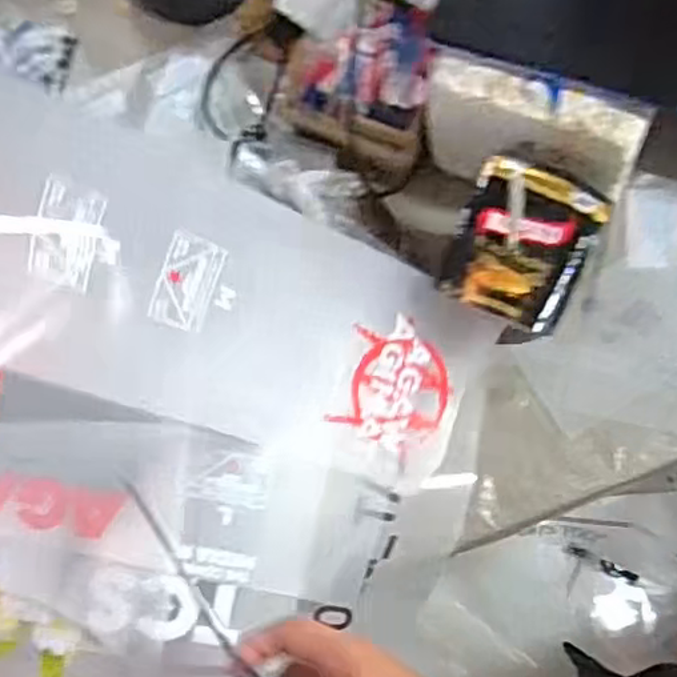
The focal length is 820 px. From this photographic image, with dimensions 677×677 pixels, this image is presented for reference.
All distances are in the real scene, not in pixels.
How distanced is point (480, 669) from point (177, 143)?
56.4cm

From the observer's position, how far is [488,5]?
23.99 inches

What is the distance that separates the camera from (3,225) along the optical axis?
44.4cm

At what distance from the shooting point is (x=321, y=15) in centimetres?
64.4

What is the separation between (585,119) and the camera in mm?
531

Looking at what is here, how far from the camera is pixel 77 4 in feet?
2.505

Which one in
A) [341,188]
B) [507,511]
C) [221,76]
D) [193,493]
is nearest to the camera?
[193,493]

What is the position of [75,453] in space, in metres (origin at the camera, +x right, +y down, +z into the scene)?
(-0.158, 0.073, 0.498)

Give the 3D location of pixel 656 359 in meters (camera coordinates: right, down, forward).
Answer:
(0.230, 0.018, 0.588)

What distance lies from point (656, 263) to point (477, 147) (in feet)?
0.531

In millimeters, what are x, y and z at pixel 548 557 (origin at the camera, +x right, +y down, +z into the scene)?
(227, 238, 843)

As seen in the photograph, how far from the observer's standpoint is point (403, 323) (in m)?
0.560

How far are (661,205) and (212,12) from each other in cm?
39.4

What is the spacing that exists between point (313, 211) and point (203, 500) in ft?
0.759

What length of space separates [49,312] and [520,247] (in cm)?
28.2

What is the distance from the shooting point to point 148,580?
48.6 centimetres

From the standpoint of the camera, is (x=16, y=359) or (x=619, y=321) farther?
(x=619, y=321)

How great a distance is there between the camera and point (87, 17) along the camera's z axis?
76.0cm

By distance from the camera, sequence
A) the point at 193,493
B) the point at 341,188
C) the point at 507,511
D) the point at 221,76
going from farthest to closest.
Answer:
1. the point at 221,76
2. the point at 341,188
3. the point at 507,511
4. the point at 193,493

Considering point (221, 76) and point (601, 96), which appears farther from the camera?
point (221, 76)

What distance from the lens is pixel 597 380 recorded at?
1.948 feet

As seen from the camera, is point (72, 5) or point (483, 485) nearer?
point (483, 485)
